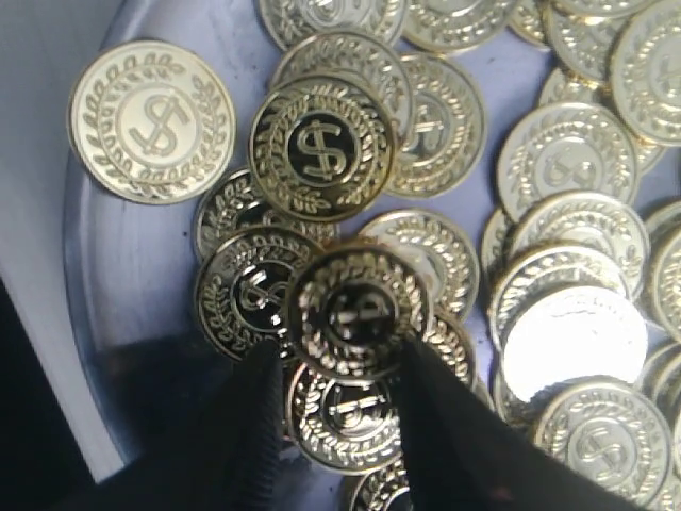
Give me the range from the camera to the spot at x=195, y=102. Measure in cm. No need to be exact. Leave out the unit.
11
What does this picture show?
Many shiny gold-coloured coins with dollar signs and leafy borders lie in a pile on a smooth greyish surface with a curved edge, with dark gripper fingers reaching in from the bottom.
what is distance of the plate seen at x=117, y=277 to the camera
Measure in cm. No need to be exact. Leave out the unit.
12
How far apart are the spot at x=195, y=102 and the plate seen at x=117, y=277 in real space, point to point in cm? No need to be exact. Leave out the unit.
4
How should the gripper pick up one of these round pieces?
Pinch it gently by its opposite edges, taking one from the top so the others don't slide.
